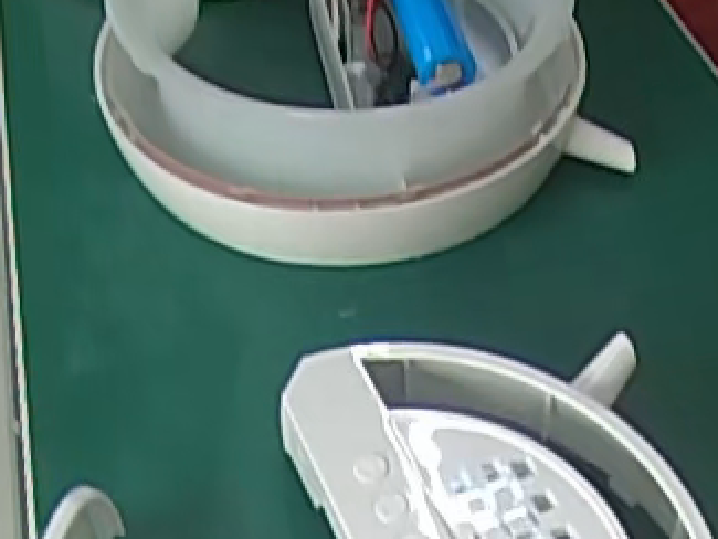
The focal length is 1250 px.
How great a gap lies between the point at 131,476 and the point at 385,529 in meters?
0.08

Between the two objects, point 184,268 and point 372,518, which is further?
point 184,268

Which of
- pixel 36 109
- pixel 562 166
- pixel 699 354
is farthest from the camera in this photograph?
pixel 36 109

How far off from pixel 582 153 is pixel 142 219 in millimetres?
144

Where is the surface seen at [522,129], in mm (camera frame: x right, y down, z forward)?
(50, -42, 376)

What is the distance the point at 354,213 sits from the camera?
360 millimetres

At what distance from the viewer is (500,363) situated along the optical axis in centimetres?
31.0

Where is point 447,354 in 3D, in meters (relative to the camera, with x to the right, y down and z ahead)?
(0.022, 0.021, 0.313)

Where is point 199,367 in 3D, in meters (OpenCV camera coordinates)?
(-0.044, 0.028, 0.350)

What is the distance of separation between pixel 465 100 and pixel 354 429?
0.11 m

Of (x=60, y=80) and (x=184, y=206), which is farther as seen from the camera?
(x=60, y=80)

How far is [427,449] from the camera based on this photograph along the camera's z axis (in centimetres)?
29.3

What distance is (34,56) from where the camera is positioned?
1.539 feet

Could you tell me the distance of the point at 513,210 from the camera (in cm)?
38.6

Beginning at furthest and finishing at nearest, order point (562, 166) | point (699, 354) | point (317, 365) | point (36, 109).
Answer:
point (36, 109) > point (562, 166) > point (699, 354) > point (317, 365)

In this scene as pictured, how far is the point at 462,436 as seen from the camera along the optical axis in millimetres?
294

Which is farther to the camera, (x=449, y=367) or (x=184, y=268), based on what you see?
(x=184, y=268)

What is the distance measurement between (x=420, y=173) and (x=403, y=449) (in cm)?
10.8

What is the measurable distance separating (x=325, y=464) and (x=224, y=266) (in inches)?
4.45

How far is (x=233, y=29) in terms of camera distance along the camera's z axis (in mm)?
496

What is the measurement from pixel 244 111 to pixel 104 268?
0.07 meters

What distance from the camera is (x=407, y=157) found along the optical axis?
36.4 cm

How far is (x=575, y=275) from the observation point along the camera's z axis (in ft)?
1.26
